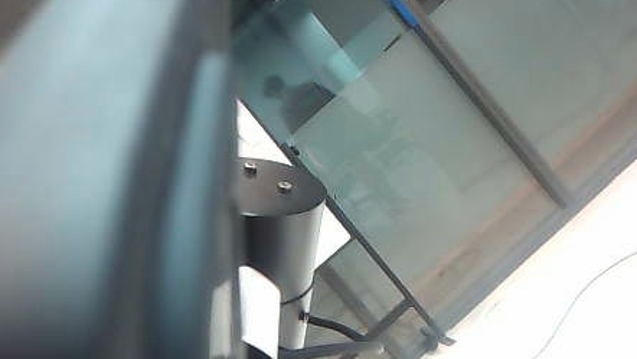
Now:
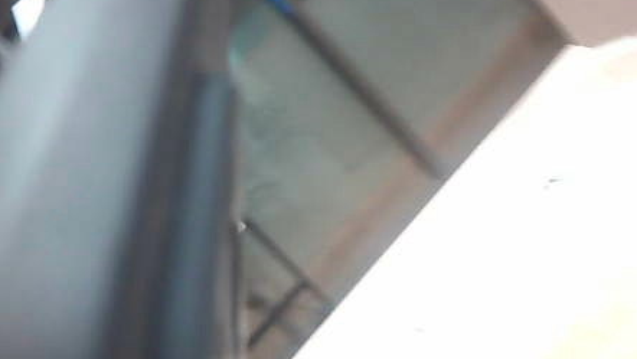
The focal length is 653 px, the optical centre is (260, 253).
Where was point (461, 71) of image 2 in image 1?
[595, 92]
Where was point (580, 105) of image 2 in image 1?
out of view
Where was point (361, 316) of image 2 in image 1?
[480, 345]
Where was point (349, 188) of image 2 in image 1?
[461, 206]
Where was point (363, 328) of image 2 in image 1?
[483, 358]
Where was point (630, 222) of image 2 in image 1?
out of view
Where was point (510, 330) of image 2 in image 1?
out of view
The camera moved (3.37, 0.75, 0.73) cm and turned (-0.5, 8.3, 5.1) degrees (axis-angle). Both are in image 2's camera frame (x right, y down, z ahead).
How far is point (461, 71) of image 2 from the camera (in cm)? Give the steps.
Match in image 1: (595, 92)
Lens distortion: small
Corrected for the turn = (595, 92) rotated by (0.5, -8.3, -5.1) degrees = (469, 72)
Parallax in x = 469 - 461 = 8 px, too small to triangulate
Depth by eye: about 337.8 cm
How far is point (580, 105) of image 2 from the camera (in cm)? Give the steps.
Match in image 1: out of view, so can't triangulate
Depth by eye: about 87.4 cm
